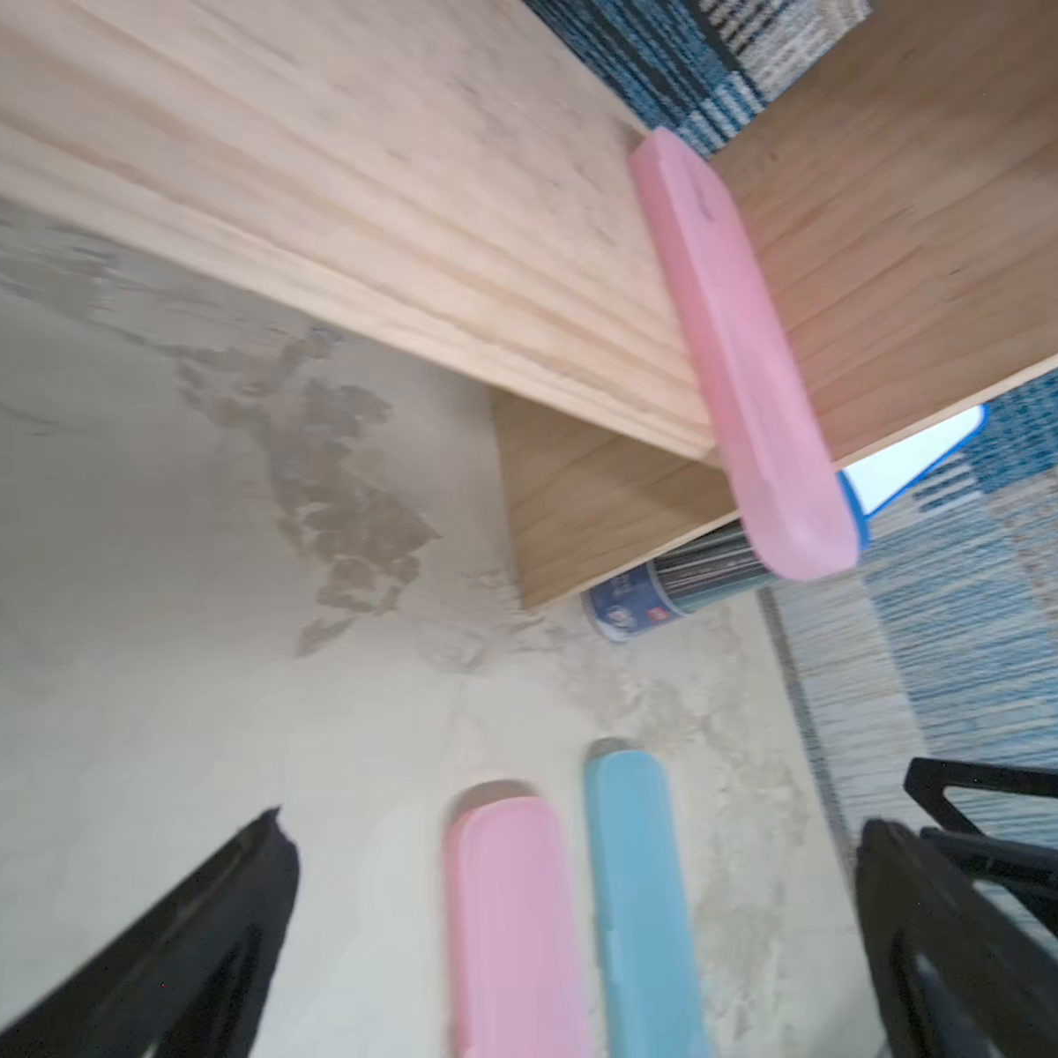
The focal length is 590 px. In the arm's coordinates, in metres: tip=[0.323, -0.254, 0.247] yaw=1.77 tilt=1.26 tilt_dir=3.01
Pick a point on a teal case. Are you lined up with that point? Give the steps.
Teal case: at (638, 898)
Going straight down, the gripper lands at: (156, 934)
Offset right in the image ≈ 0.272 m
Offset up in the image ≈ 0.029 m
Image right, in the arm's axes = (cos(yaw), sin(yaw)) = (cos(1.77), sin(1.77)) = (-0.198, 0.980)
Image up, in the arm's axes = (-sin(yaw), cos(yaw)) = (-0.980, -0.198)
Move = offset right × image right + offset up × image up = 0.272 × (-0.198, 0.980) + 0.029 × (-0.980, -0.198) = (-0.082, 0.261) m
New position = tip + move = (0.323, -0.254) + (-0.082, 0.261) = (0.241, 0.007) m
Length of the move = √((-0.082)² + 0.261²) = 0.274 m
Lined up (within 0.02 m)? 0.274 ≥ 0.02, so no
